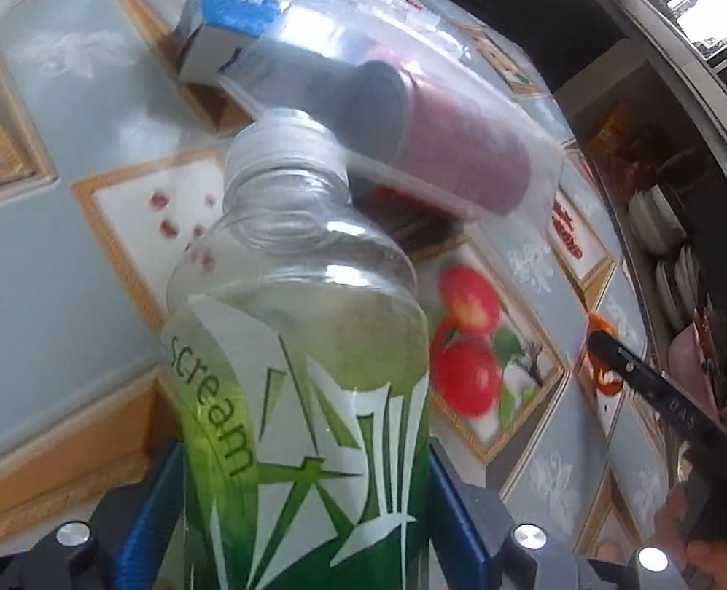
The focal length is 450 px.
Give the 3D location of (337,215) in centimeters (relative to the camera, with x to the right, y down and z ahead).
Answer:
(-0.6, -2.0, 10.9)

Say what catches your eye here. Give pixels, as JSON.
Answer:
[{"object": "clear plastic bottle", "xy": [310, 433]}]

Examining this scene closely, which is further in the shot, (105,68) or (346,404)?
(105,68)

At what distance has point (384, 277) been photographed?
3.99 inches

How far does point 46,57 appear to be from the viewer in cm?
13.6

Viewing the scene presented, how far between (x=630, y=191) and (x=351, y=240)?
117.0cm

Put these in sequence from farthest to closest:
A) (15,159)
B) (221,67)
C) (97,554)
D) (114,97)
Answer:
(221,67) > (114,97) > (15,159) > (97,554)

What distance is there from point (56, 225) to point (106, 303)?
1.27 inches

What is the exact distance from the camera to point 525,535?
0.245 ft

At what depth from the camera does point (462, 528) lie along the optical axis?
0.082 m

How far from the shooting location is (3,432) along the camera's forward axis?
0.085m

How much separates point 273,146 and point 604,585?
13.7cm

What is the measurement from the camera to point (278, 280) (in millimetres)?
91

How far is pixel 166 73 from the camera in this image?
0.573 feet

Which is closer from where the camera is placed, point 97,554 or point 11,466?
point 97,554

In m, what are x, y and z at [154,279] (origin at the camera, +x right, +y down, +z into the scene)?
(-0.068, -0.006, 0.135)

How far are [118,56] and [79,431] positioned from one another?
0.163 meters

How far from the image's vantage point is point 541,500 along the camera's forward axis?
20.7 centimetres
